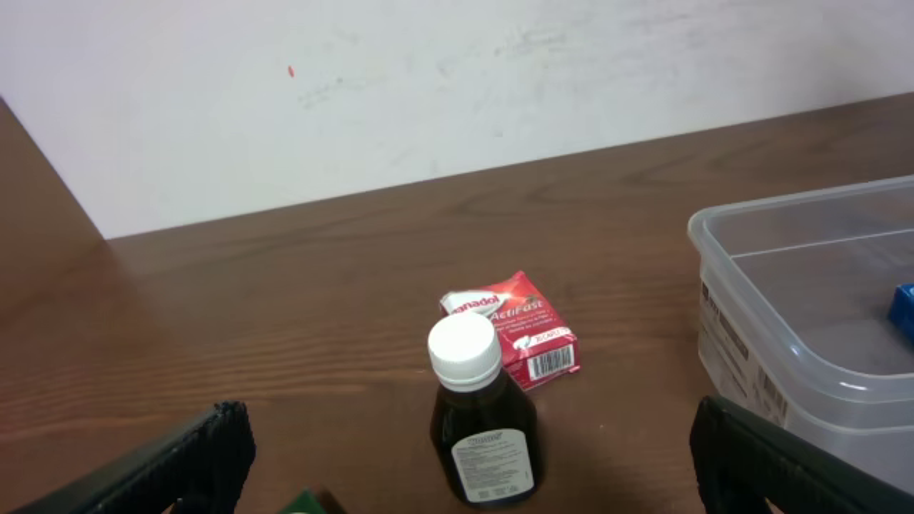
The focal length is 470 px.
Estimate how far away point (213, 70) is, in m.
0.54
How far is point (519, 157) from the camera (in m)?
0.60
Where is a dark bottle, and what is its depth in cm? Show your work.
Location: (483, 420)
Endpoints: (433, 416), (532, 403)
Size in the image = sqrt((532 - 433)^2 + (416 - 403)^2) = 100 px
Physical size ≈ 4.8 cm
Distance = focal length * physical size / size in the image = 470 * 4.8 / 100 = 22.6 cm
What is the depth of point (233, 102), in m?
0.56
